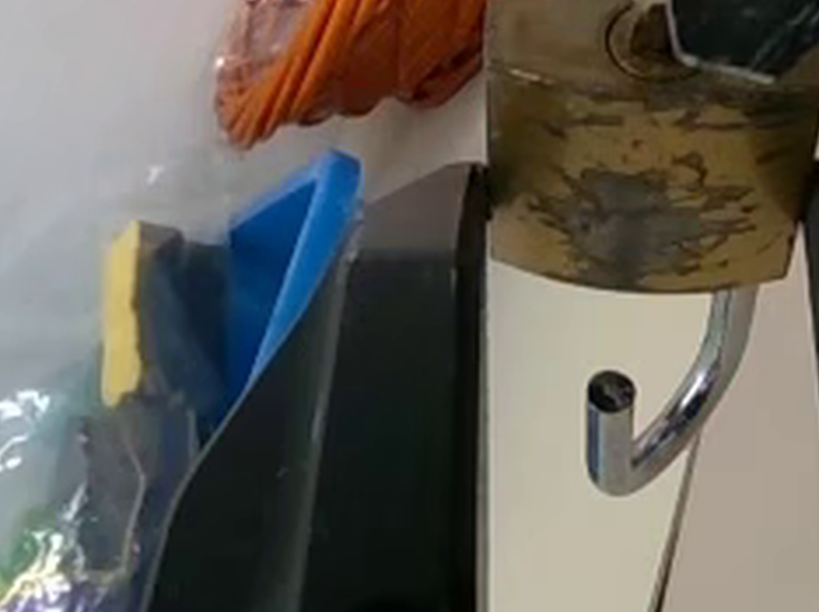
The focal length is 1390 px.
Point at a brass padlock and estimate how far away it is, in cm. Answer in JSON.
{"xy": [652, 176], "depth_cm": 9.6}
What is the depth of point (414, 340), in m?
0.07
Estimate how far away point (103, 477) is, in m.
0.46
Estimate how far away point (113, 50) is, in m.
0.64
